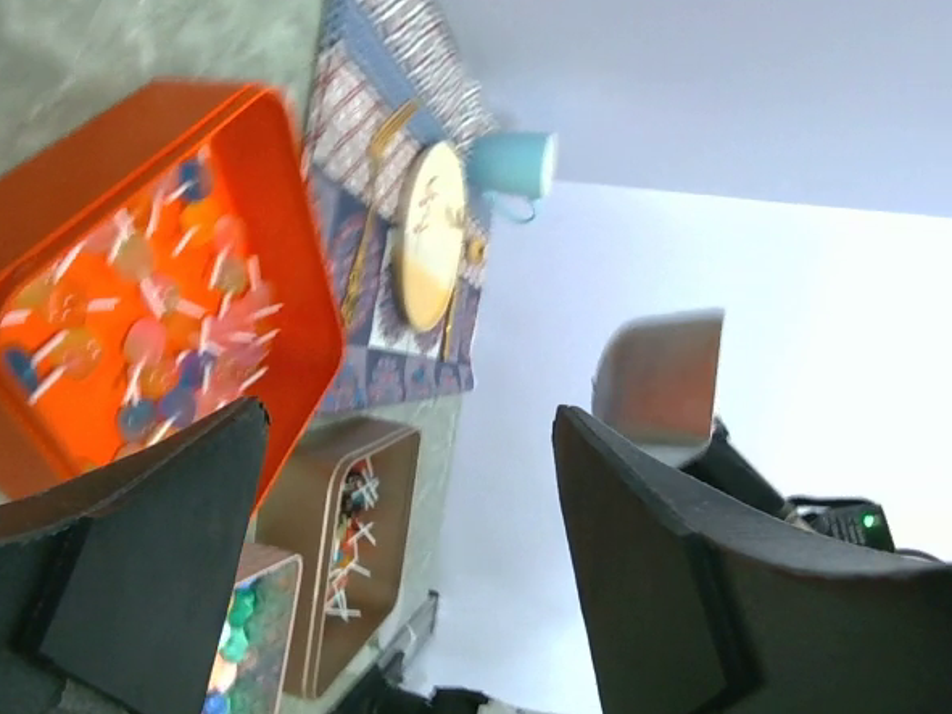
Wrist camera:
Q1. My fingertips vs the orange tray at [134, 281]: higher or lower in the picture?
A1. The fingertips are lower in the picture.

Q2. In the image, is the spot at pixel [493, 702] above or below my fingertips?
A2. In the image, the spot at pixel [493, 702] is below the fingertips.

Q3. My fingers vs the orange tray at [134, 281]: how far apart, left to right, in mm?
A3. Maybe 135 mm left.

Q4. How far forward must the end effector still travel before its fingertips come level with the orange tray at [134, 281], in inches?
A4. Something like 4.9 in.

